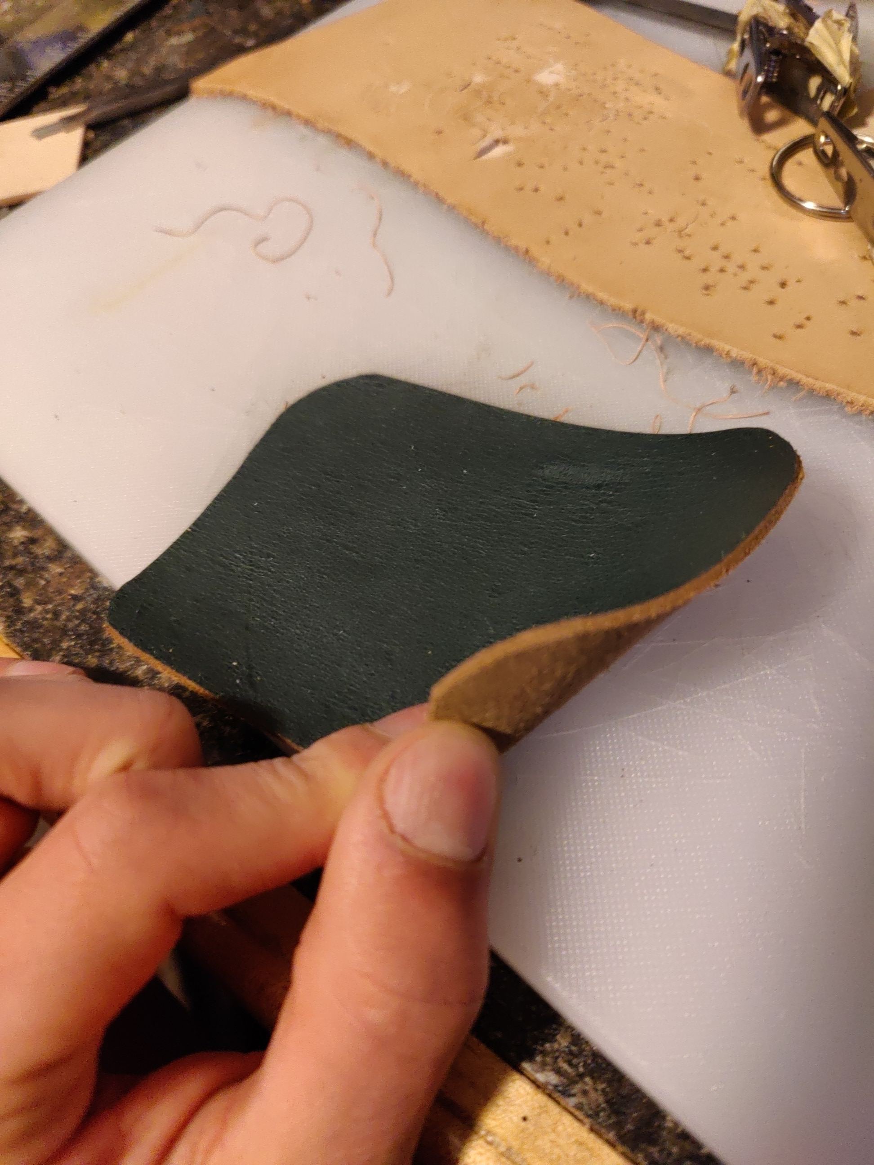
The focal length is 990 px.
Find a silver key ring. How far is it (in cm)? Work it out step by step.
Pixel: (795, 198)
Opposite edges: (781, 146), (832, 220)
Apparent size = √((832 - 781)² + (220 - 146)²) = 90 px
True size ≈ 2.2 cm
Distance from the camera = focal length · true size / apparent size = 990 · 2.2 / 90 = 24.2 cm
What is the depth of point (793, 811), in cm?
18.6
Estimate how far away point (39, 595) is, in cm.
21.4
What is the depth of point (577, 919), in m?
0.181
